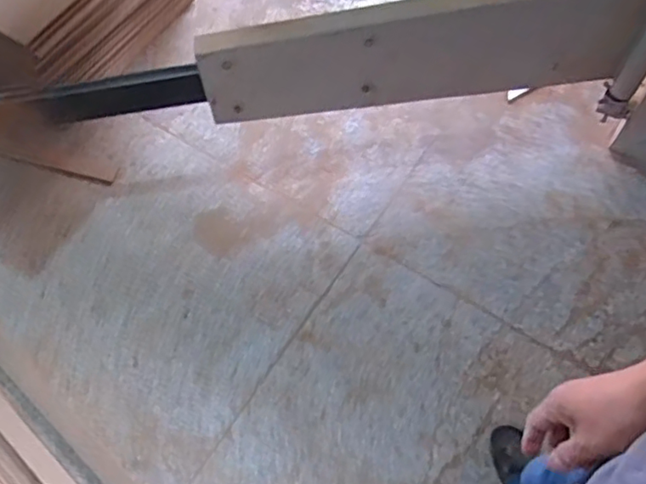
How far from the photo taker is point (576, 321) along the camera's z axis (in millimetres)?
1462

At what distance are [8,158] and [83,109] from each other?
0.46 meters

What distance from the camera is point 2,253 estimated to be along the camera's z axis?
1491mm

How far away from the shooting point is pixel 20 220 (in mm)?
1538

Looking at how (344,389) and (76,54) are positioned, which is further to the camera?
(76,54)

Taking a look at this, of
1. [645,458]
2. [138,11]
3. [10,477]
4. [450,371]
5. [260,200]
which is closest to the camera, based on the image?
[645,458]

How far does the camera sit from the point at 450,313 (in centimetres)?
146.8

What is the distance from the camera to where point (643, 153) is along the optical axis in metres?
1.62

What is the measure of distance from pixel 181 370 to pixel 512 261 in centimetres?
88.3

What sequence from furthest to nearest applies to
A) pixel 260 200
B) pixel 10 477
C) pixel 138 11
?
pixel 138 11, pixel 260 200, pixel 10 477

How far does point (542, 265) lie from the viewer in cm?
153.1

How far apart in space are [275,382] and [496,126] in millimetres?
968

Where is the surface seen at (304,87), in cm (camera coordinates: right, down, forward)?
(-4.7, -36.8, 138.9)

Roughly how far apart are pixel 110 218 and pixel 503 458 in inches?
45.22

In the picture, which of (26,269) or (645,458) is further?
(26,269)

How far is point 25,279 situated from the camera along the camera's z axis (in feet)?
4.78

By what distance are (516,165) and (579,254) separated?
0.30 meters

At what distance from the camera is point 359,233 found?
61.68 inches

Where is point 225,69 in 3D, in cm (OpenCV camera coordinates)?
(-22.1, -38.7, 128.8)

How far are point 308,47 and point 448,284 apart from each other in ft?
2.21

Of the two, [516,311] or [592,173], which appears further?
[592,173]

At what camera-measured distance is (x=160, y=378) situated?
4.488 ft

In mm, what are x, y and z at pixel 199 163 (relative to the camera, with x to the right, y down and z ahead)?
(-367, -231, 1674)
